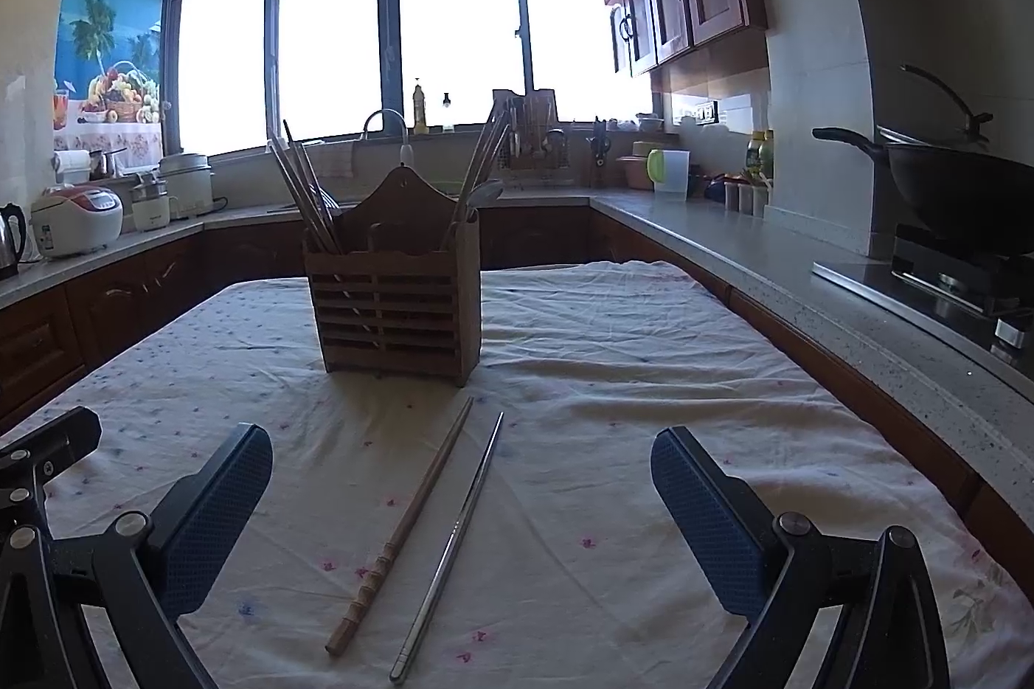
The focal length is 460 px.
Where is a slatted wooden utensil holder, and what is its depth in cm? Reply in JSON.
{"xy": [398, 303], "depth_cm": 38.1}
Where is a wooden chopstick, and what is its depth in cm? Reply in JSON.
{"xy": [374, 580], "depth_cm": 18.4}
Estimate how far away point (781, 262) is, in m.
0.516
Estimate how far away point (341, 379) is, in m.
0.406
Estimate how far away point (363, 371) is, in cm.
41.7
